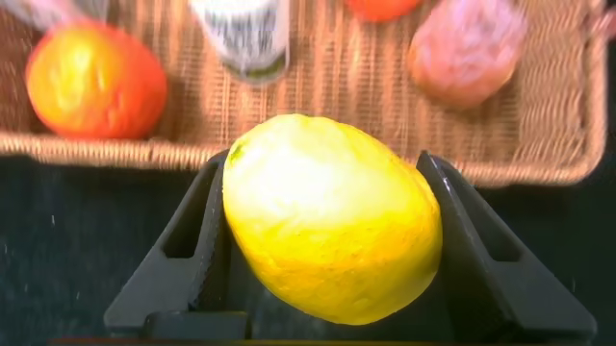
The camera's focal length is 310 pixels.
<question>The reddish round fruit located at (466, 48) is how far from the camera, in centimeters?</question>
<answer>19.7 centimeters</answer>
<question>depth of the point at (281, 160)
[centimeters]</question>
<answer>8.7 centimeters</answer>
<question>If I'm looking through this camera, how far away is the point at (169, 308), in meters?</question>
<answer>0.067 meters</answer>
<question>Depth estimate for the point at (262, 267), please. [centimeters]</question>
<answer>8.8 centimeters</answer>
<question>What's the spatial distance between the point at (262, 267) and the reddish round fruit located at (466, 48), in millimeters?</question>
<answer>190 millimeters</answer>
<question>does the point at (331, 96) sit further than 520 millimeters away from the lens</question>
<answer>no</answer>
